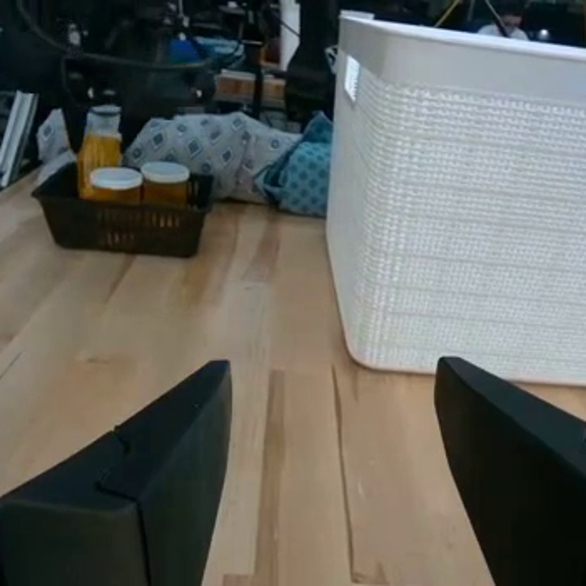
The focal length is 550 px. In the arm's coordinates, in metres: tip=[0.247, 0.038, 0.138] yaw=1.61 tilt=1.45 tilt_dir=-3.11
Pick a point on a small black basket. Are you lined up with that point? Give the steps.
Small black basket: at (90, 226)
Spot straight below the gripper: below the picture
Error right in the picture ≈ -0.185 m
Error up in the picture ≈ 0.373 m
Picture right, in the arm's axes = (cos(yaw), sin(yaw)) = (cos(1.61), sin(1.61)) = (-0.039, 0.999)
Picture up, in the arm's axes = (-sin(yaw), cos(yaw)) = (-0.999, -0.039)
Move = error right · picture right + error up · picture up = -0.185 · (-0.039, 0.999) + 0.373 · (-0.999, -0.039) = (-0.365, -0.199) m
New position = tip + move = (0.247, 0.038) + (-0.365, -0.199) = (-0.118, -0.161) m
Distance to move = √((-0.365)² + (-0.199)²) = 0.416 m
Lined up (within 0.02 m)? 0.416 ≥ 0.02, so no
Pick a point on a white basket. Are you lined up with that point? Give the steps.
White basket: at (581, 211)
Spot straight below the gripper: below the picture
Error right in the picture ≈ 0.162 m
Error up in the picture ≈ 0.221 m
Picture right, in the arm's axes = (cos(yaw), sin(yaw)) = (cos(1.61), sin(1.61)) = (-0.039, 0.999)
Picture up, in the arm's axes = (-sin(yaw), cos(yaw)) = (-0.999, -0.039)
Move = error right · picture right + error up · picture up = 0.162 · (-0.039, 0.999) + 0.221 · (-0.999, -0.039) = (-0.227, 0.153) m
New position = tip + move = (0.247, 0.038) + (-0.227, 0.153) = (0.020, 0.191) m
Distance to move = √((-0.227)² + 0.153²) = 0.274 m
Lined up (within 0.02 m)? 0.274 ≥ 0.02, so no
